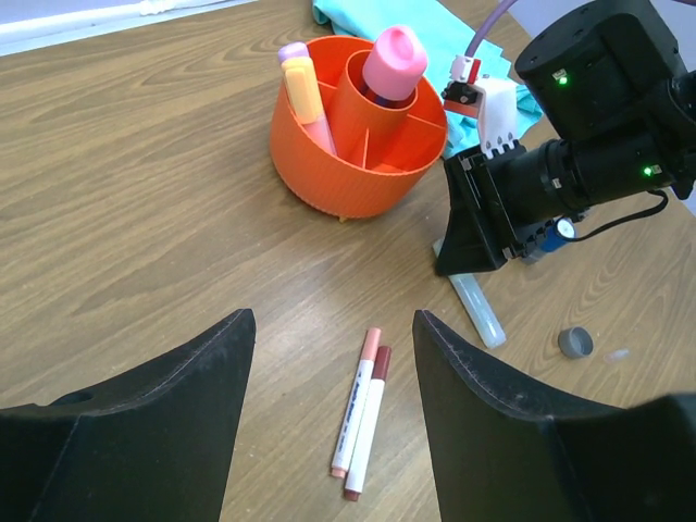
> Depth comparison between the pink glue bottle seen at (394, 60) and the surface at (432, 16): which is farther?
the surface at (432, 16)
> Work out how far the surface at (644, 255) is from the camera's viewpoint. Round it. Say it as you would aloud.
twenty-two inches
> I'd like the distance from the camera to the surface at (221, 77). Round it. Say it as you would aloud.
seventeen inches
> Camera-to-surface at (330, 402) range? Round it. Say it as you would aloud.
fourteen inches
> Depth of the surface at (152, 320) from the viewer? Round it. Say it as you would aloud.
thirteen inches
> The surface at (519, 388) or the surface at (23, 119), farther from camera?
the surface at (23, 119)
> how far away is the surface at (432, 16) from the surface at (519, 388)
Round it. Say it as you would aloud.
twenty-four inches
